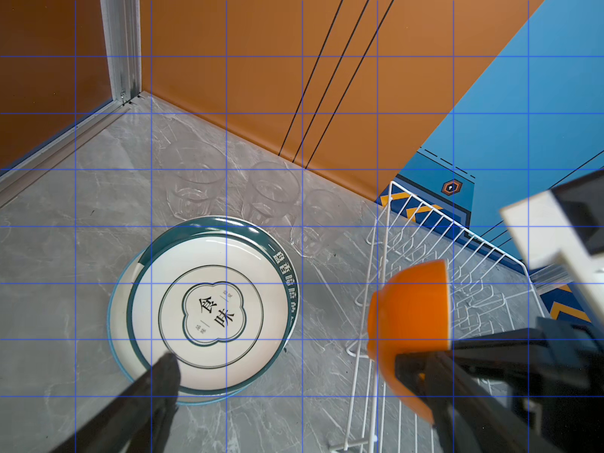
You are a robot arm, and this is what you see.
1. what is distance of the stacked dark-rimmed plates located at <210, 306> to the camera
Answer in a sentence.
The stacked dark-rimmed plates located at <210, 306> sit about 12 inches away.
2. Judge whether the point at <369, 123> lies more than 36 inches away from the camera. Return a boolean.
False
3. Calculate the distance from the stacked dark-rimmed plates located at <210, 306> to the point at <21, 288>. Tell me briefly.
I'd say 8 inches.
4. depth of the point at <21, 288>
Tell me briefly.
That's 11 inches.
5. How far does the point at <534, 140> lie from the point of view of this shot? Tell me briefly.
It's about 20 inches away.
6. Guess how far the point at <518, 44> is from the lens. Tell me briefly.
Roughly 16 inches.
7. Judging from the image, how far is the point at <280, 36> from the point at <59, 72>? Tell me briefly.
Straight line: 14 inches.
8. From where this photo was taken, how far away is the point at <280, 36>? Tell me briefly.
Around 18 inches.
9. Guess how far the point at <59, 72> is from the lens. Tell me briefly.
Approximately 15 inches.
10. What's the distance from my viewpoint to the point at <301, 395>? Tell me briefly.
About 13 inches from the camera.
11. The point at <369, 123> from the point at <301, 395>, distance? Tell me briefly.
It comes to 19 inches.
